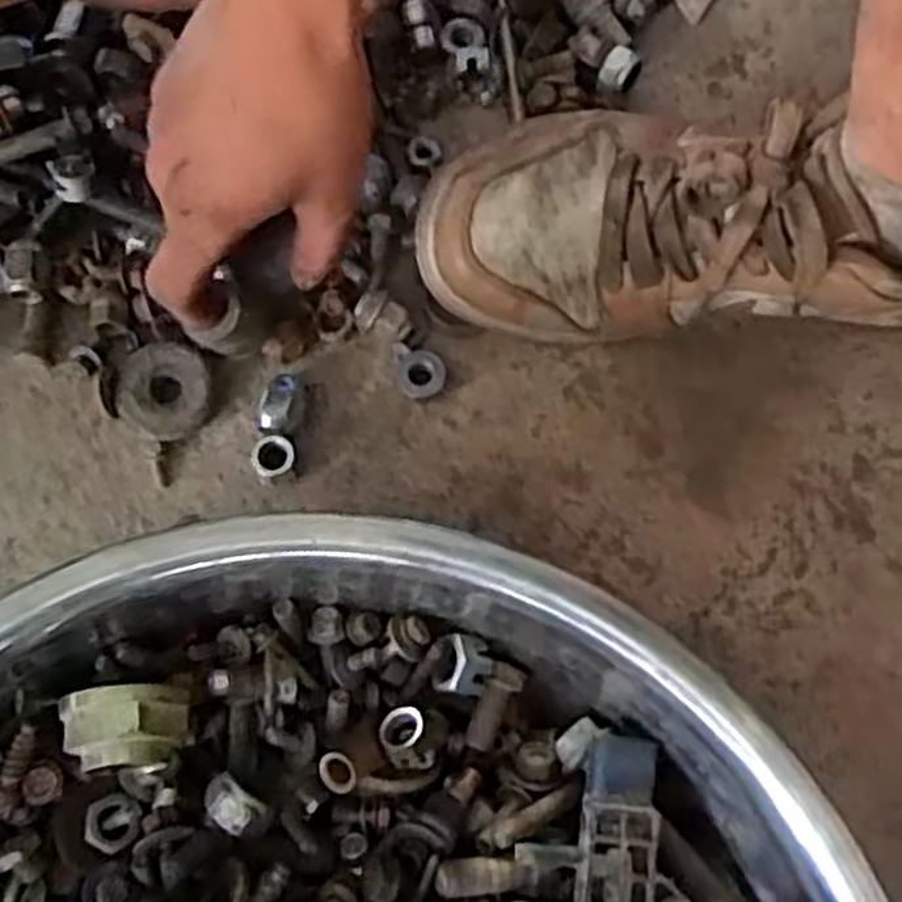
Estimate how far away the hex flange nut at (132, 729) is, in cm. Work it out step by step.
Edge pixels: (63, 733), (189, 720)
Actual size ≈ 4.1 cm
Size in the image = √((189 - 63)² + (733 - 720)²) = 127 px
Focal length ≈ 930 px
Depth = focal length · actual size / size in the image = 930 · 4.1 / 127 = 30.0 cm
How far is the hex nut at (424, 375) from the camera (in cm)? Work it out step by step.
Edge pixels: (421, 349), (421, 400)
Actual size ≈ 2.4 cm
Size in the image = 400 - 349 = 51 px
Depth = focal length · actual size / size in the image = 930 · 2.4 / 51 = 43.8 cm
